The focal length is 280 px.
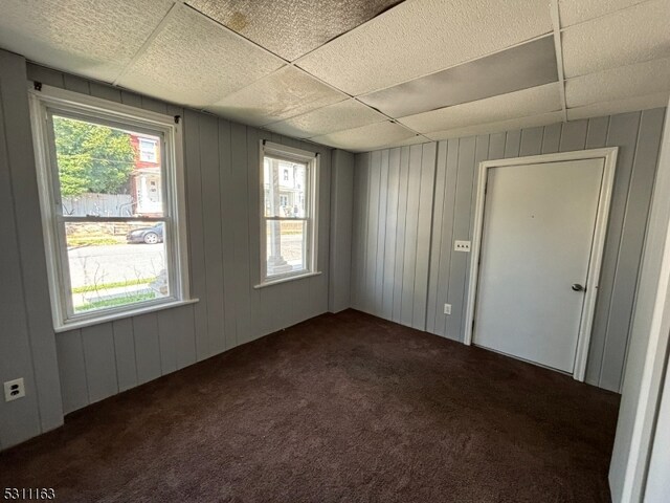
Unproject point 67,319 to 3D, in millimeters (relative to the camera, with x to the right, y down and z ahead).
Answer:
(-1843, 465, 1927)

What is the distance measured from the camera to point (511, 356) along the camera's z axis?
2.87 metres

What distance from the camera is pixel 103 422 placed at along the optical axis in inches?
73.7

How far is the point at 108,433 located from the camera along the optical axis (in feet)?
5.85

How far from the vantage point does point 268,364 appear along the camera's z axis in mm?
2648

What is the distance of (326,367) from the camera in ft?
8.63

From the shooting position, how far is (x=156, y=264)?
2.37 m

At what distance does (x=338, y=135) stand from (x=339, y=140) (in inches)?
8.5

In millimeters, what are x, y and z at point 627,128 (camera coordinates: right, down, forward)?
(2270, -954, 2170)

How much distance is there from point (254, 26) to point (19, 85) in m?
1.43

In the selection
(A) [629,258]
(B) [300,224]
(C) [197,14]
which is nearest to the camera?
(C) [197,14]

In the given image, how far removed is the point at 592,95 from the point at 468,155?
3.73 feet

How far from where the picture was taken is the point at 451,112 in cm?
226

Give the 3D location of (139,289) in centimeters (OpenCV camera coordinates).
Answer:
(-160, 31, 229)

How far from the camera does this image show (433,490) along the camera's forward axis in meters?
1.46

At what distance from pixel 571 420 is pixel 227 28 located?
3204 mm

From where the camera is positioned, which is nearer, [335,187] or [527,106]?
[527,106]

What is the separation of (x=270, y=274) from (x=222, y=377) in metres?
1.20

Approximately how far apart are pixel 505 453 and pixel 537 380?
1.08 meters

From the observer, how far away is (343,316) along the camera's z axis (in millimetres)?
3891

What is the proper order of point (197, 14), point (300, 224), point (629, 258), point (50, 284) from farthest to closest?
point (300, 224) > point (629, 258) > point (50, 284) > point (197, 14)

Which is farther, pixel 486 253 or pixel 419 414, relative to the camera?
pixel 486 253

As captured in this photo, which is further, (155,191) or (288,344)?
(288,344)
